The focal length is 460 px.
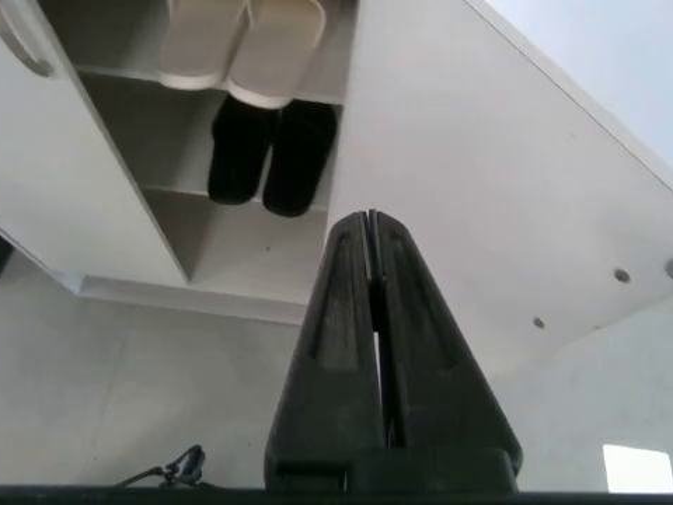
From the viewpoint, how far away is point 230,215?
3.242 feet

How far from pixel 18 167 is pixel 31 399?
61.8cm

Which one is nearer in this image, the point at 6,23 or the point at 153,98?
the point at 6,23

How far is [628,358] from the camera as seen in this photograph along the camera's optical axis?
1160 millimetres

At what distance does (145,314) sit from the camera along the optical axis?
1.037m

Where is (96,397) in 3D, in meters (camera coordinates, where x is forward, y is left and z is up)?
(0.972, 0.517, -0.312)

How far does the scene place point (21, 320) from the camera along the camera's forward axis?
1.015 m

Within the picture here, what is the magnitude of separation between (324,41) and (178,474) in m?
0.863

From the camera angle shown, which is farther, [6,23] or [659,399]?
[659,399]

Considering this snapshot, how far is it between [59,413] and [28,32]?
32.81 inches

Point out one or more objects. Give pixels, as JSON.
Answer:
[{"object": "open door", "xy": [520, 211]}]

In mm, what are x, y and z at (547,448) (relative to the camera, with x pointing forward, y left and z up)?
(1078, -500, -465)

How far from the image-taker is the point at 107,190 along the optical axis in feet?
1.980

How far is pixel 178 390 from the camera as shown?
993mm

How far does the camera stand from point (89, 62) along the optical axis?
1.662 feet

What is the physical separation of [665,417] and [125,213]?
1.295m

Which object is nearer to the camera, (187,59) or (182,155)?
(187,59)

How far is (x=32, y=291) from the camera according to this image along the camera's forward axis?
1038 mm
